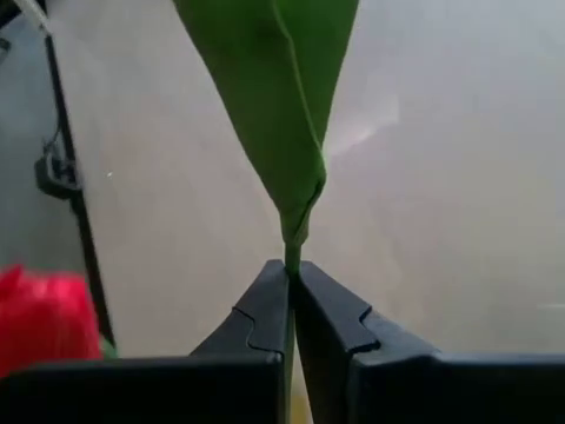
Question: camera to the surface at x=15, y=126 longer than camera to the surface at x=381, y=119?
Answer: Yes.

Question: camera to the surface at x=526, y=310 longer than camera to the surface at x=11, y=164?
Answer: No.

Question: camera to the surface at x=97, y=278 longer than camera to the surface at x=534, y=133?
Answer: Yes.

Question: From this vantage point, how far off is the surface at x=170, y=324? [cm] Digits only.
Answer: 40.2

